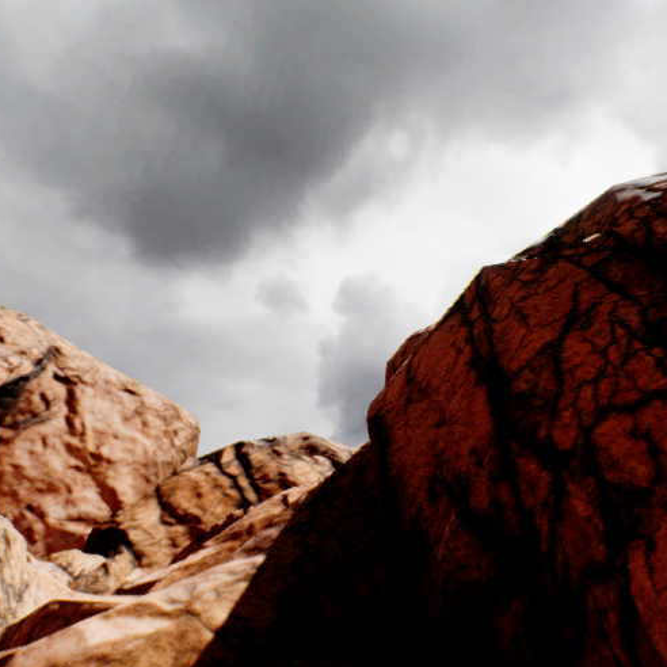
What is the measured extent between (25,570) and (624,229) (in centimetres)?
2797

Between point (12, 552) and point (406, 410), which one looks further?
point (12, 552)

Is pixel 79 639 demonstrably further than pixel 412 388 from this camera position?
No

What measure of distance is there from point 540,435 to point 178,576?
10.7 m

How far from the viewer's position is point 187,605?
7787 mm

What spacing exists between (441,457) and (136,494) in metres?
31.0

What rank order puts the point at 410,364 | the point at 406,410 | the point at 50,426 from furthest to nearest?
the point at 50,426
the point at 410,364
the point at 406,410

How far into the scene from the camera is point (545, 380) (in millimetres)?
8821

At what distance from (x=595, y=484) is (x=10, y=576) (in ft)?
80.2

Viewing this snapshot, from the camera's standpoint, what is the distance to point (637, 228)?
32.2 ft

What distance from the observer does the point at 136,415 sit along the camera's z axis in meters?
37.1

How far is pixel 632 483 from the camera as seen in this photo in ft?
21.1

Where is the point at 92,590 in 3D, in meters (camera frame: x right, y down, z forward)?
(-13.27, 14.11, 23.40)

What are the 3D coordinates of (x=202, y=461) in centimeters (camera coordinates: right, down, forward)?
(-1189, 1155, 3872)

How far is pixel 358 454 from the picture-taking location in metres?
12.6

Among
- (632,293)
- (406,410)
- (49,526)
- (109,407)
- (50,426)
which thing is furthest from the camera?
(109,407)

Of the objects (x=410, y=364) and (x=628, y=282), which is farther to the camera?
(x=410, y=364)

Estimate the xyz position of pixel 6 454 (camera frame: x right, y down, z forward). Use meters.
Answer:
(-23.01, 8.52, 29.31)

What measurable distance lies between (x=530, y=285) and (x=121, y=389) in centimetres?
3598

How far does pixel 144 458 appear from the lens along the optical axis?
35.8 m

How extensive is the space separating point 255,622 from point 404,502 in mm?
4543

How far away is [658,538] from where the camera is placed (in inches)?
227

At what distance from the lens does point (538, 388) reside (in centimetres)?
890
